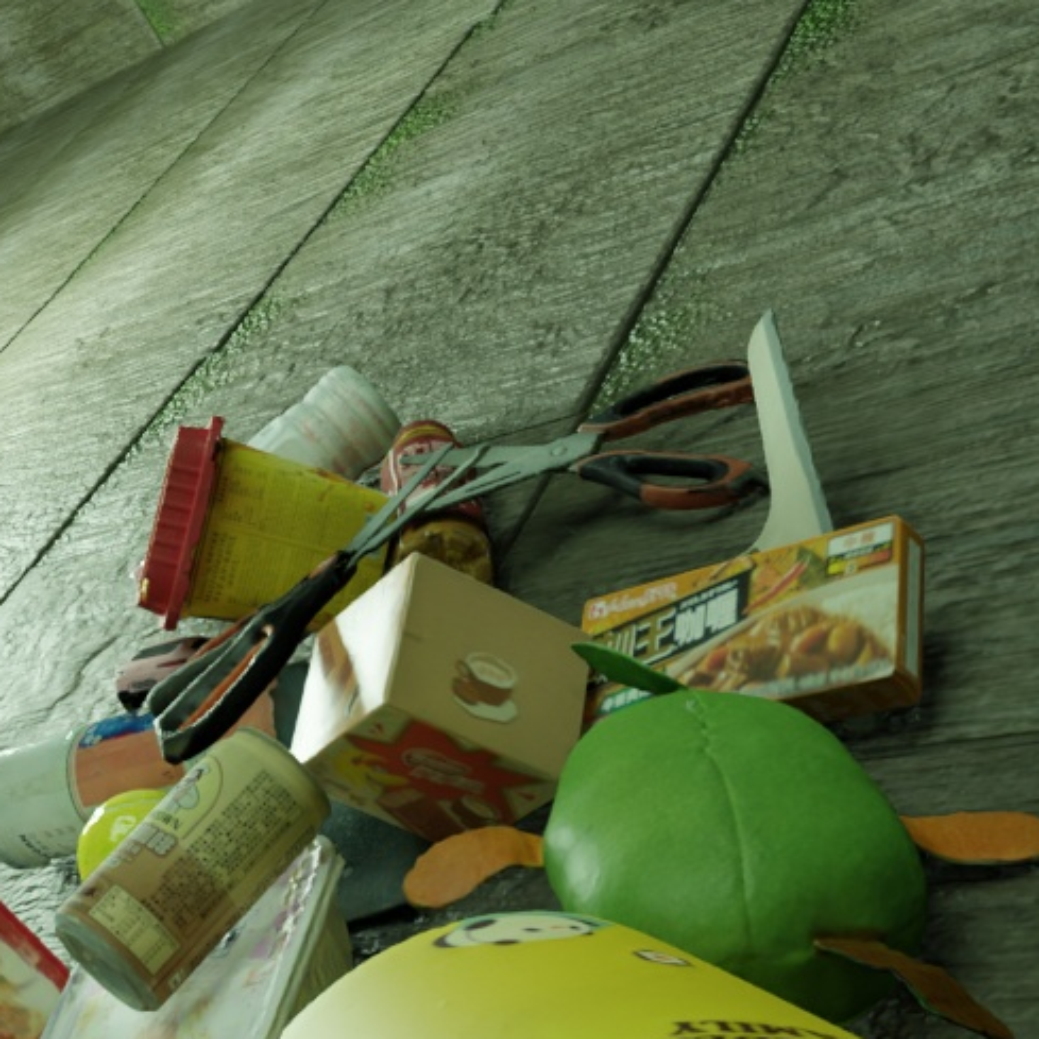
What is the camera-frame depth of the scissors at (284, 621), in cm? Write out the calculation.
Opposite edges: (157, 731), (485, 450)
True size across the line of sight ≈ 20.3 cm
Apparent size = √((485 - 157)² + (731 - 450)²) = 432 px
Focal length ≈ 1950 px
Distance from the camera = focal length · true size / apparent size = 1950 · 20.3 / 432 = 91.6 cm
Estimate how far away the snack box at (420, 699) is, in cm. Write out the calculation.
Opposite edges: (309, 647), (565, 762)
True size across the line of sight ≈ 12.1 cm
Apparent size = √((565 - 309)² + (762 - 647)²) = 281 px
Distance from the camera = focal length · true size / apparent size = 1950 · 12.1 / 281 = 84.0 cm
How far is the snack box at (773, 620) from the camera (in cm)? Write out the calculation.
Opposite edges: (584, 636), (923, 551)
True size across the line of sight ≈ 14.5 cm
Apparent size = √((923 - 584)² + (636 - 551)²) = 349 px
Distance from the camera = focal length · true size / apparent size = 1950 · 14.5 / 349 = 81.0 cm
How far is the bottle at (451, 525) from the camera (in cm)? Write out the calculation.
Opposite edges: (433, 419), (447, 566)
True size across the line of sight ≈ 8.4 cm
Apparent size = √((447 - 433)² + (566 - 419)²) = 148 px
Distance from the camera = focal length · true size / apparent size = 1950 · 8.4 / 148 = 110.7 cm
